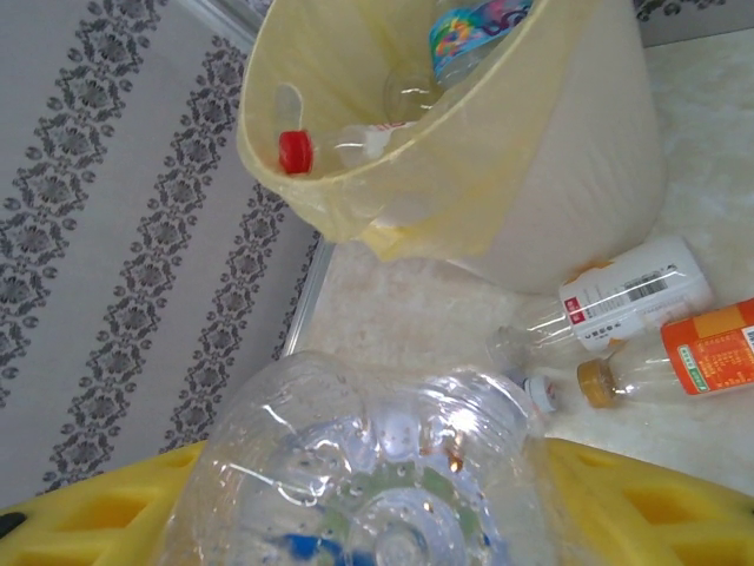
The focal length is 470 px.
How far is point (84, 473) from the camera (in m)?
0.586
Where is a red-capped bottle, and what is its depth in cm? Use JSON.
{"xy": [295, 151], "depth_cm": 31.6}
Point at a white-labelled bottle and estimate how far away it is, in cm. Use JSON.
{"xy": [630, 295], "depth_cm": 35.8}
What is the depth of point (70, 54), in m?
0.509
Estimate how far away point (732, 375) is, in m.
0.317
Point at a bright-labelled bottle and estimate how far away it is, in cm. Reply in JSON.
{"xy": [471, 24], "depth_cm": 35.7}
